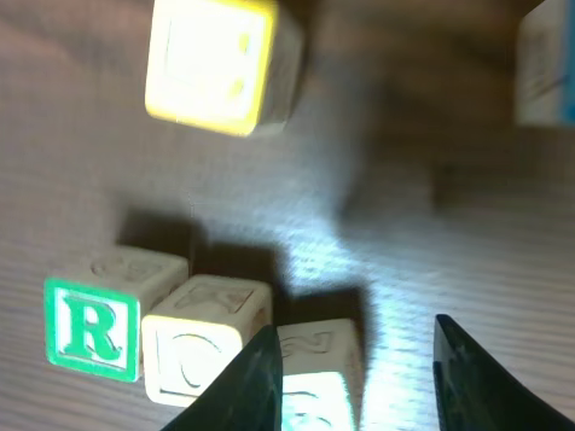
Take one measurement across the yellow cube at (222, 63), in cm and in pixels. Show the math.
Physical span ≈ 3.9 cm
Endpoints: (148, 56), (297, 71)
Span in pixels = √((297 − 148)² + (71 − 56)²) = 150 px
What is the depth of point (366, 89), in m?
0.12
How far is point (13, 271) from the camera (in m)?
0.15
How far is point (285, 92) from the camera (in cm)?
11.3
